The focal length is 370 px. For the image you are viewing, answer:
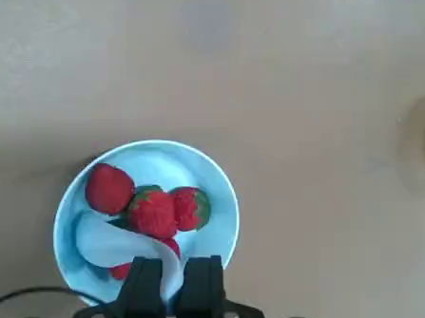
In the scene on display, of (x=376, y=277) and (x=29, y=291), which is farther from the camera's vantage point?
(x=376, y=277)

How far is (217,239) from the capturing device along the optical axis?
26.8 centimetres

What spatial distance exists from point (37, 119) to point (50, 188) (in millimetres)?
48

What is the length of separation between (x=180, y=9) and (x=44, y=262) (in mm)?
205

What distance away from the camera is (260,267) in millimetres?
334

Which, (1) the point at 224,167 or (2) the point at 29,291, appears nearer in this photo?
(2) the point at 29,291

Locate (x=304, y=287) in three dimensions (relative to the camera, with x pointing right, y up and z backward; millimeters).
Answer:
(90, -125, -361)

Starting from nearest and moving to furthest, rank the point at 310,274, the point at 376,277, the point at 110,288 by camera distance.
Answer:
the point at 110,288, the point at 310,274, the point at 376,277

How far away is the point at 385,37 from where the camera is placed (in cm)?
35.9

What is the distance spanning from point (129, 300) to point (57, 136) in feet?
0.53

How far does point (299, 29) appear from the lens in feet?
1.03

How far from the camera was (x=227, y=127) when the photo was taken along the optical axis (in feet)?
0.98

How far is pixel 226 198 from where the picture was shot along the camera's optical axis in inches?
10.18

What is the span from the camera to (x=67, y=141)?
0.25 meters

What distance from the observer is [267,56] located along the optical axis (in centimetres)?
30.5

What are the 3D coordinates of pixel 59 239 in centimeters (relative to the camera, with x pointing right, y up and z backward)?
(-9.1, -4.8, -21.4)

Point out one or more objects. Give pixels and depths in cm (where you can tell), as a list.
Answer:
- spoon (122, 246)
- strawberries (151, 207): 23.8 cm
- blue bowl (215, 241): 26.8 cm

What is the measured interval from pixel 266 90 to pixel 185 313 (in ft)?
0.75
